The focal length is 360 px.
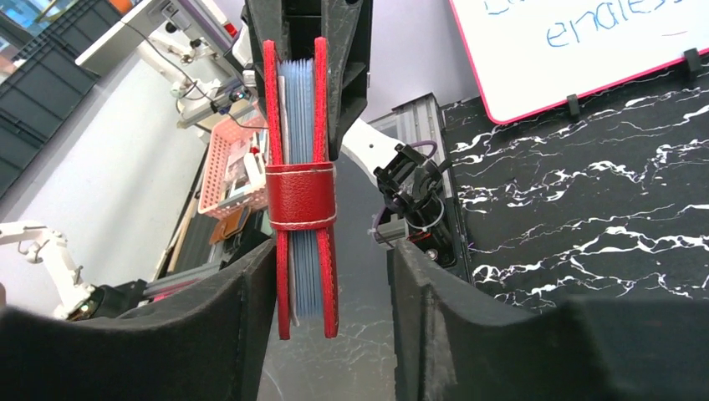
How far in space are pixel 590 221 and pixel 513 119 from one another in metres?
0.218

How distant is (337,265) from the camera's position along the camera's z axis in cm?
65.2

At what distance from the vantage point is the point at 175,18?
818 millimetres

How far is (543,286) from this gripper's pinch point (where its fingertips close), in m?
0.405

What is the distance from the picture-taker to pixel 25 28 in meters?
2.136

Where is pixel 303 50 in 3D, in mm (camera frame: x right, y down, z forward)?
(-30, -89, 209)

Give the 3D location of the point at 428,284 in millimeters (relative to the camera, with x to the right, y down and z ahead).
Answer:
(19, 21, 95)

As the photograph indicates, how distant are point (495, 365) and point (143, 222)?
2616 mm

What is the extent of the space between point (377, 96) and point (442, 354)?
76.0cm

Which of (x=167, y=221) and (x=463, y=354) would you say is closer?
(x=463, y=354)

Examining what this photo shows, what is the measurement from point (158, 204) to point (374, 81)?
7.065 ft

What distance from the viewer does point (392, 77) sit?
0.753 metres

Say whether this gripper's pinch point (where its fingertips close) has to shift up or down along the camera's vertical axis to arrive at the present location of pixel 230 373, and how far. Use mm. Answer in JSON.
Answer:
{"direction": "down", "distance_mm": 25}

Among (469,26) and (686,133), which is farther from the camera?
(469,26)

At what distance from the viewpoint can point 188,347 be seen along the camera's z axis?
0.069m

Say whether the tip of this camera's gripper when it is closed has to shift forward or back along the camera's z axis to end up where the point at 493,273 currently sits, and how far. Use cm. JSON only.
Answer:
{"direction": "forward", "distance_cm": 35.1}

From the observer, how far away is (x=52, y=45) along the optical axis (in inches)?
81.55

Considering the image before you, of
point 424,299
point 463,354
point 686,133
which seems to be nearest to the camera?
point 463,354

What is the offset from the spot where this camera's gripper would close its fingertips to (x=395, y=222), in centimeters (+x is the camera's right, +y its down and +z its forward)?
(7.6, 1.4, 46.9)

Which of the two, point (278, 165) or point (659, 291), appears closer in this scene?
point (278, 165)

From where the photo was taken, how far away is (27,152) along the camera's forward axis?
1816 mm

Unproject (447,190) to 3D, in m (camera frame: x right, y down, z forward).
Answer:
(0.155, -0.024, 0.609)

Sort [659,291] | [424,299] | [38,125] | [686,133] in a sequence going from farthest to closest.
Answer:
[38,125], [686,133], [659,291], [424,299]

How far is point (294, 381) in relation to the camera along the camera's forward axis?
0.561 meters

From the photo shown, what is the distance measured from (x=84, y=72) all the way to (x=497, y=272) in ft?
8.716

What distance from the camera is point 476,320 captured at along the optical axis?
6.4 cm

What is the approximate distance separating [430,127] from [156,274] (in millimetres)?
2150
